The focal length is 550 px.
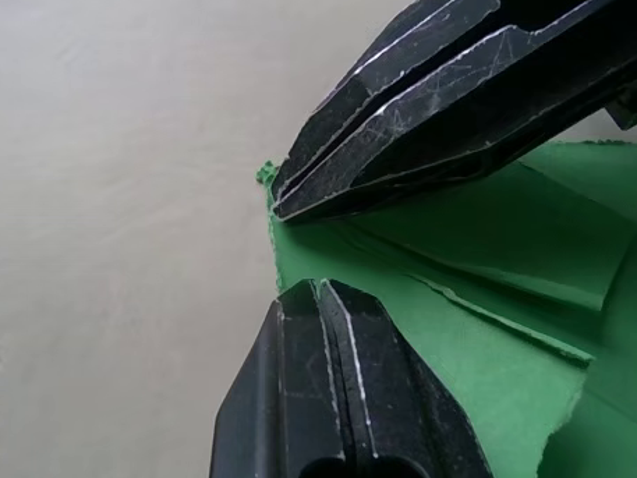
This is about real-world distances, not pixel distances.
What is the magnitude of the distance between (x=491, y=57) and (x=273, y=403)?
0.208 feet

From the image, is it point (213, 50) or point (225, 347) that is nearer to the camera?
point (225, 347)

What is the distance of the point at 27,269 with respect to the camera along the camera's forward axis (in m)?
0.10

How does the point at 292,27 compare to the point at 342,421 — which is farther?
the point at 292,27

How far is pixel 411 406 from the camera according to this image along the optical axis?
0.06 m

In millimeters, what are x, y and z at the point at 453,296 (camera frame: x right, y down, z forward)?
(26, 11, 107)

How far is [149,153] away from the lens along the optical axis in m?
0.12

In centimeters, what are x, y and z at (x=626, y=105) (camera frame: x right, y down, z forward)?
(5.7, -2.5, 10.7)

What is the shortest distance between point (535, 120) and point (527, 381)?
45 millimetres

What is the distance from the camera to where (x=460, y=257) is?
0.11 m

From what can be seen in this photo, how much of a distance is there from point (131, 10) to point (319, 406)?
0.13 m

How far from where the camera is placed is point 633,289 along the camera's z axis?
115 millimetres

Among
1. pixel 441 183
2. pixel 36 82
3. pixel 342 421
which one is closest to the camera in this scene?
pixel 342 421

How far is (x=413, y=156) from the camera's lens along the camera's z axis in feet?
0.32

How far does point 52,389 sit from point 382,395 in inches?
2.51

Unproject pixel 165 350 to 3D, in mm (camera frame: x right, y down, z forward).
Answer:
(-29, 21, 100)

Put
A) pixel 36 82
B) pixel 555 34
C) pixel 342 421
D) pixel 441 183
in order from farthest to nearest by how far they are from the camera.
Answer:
pixel 36 82
pixel 441 183
pixel 555 34
pixel 342 421

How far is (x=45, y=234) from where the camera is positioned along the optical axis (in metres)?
0.11

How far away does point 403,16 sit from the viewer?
105 millimetres

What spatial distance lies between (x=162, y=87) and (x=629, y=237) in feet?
0.37

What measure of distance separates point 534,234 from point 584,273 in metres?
0.01

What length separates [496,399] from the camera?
0.10 metres
